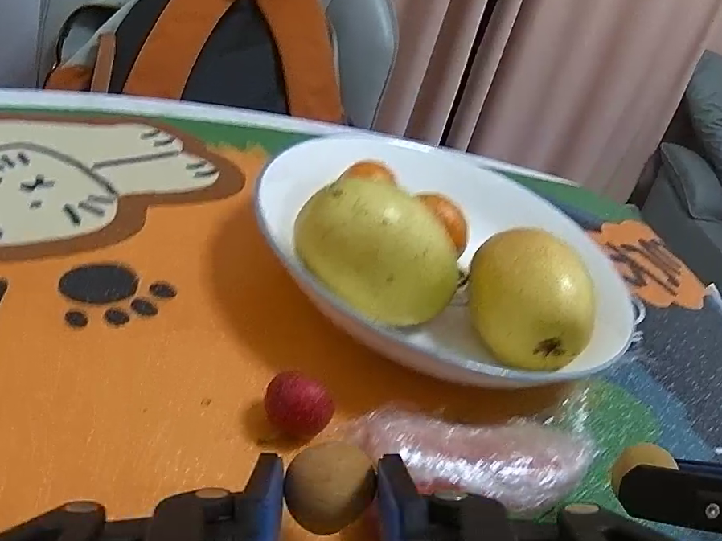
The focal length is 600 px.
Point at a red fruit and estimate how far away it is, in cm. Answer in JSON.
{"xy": [297, 401], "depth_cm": 21.3}
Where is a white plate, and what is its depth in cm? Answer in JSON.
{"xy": [301, 161], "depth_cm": 31.9}
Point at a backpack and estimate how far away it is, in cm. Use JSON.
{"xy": [239, 42], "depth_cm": 64.9}
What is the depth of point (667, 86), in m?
1.689
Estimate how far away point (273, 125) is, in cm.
44.7
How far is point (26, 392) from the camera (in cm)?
20.5
